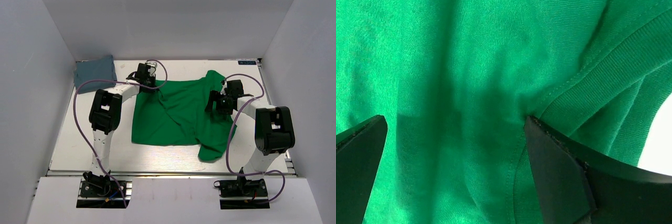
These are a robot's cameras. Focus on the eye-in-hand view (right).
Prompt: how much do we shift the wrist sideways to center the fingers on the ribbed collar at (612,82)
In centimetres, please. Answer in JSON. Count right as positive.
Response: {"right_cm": 7}

